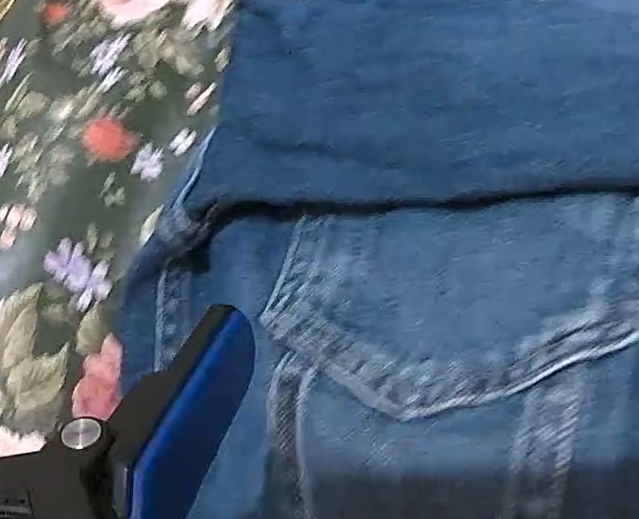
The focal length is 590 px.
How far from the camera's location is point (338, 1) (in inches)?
9.13

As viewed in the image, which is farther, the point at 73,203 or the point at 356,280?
the point at 73,203

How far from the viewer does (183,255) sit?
0.235 m

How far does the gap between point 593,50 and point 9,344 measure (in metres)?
0.249

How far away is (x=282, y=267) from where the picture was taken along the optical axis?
19.7 centimetres

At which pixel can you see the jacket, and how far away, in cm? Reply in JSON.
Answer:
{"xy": [559, 75], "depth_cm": 17.4}

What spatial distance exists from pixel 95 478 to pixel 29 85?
24.7cm

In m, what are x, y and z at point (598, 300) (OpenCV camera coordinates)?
(0.071, 0.012, 0.140)

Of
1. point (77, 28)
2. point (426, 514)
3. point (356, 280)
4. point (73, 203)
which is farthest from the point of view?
point (77, 28)

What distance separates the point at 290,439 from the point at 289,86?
0.426 ft

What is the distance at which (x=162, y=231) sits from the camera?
22.5cm

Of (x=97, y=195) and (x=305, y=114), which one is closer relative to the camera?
(x=305, y=114)

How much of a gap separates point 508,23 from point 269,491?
176 millimetres

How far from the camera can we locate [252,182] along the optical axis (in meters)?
0.211

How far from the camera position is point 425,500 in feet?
0.430

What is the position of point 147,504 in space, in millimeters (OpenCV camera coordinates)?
(-26, 34, 76)

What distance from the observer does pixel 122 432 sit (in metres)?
0.084

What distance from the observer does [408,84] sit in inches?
7.59
